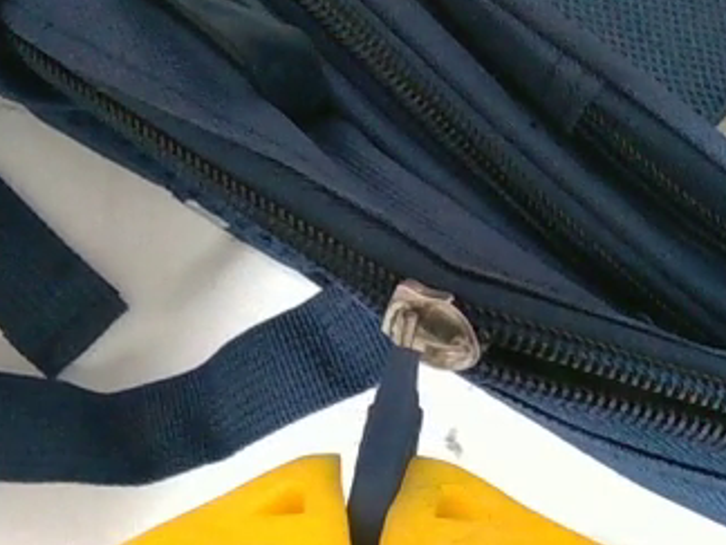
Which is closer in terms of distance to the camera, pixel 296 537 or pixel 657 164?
pixel 296 537

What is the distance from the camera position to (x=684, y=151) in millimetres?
145

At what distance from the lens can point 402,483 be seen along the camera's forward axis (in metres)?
0.085

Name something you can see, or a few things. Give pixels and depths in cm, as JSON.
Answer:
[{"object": "metal slider", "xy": [429, 324], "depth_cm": 11.0}]

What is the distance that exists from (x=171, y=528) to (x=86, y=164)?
0.530 ft

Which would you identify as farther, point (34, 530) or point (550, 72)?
point (34, 530)

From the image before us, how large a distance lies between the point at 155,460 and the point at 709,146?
5.45 inches

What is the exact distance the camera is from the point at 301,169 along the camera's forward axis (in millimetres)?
123

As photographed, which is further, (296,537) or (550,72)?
(550,72)

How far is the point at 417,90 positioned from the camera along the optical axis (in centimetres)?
15.1

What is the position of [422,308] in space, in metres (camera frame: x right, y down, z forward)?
(0.008, 0.004, 0.112)

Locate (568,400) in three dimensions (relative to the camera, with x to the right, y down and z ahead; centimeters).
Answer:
(2.7, 1.7, 11.5)

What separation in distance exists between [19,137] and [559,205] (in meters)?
0.138

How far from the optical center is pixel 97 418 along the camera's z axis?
8.02 inches

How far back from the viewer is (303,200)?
0.398 ft

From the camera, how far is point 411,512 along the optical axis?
0.262ft

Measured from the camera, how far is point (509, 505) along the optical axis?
0.267 feet

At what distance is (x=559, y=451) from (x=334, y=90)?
144 millimetres
